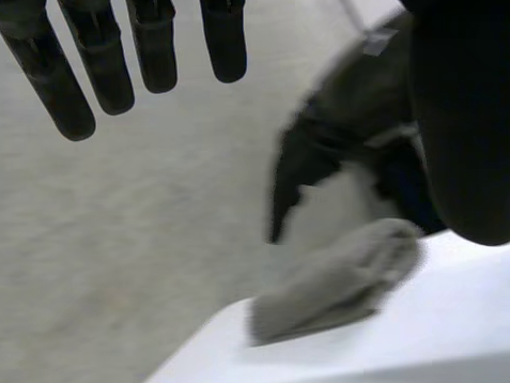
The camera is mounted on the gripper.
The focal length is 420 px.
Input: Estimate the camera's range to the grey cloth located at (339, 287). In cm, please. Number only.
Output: 47.0
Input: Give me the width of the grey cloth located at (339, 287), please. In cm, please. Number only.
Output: 9.2
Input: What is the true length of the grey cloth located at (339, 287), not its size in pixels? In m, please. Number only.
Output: 0.255
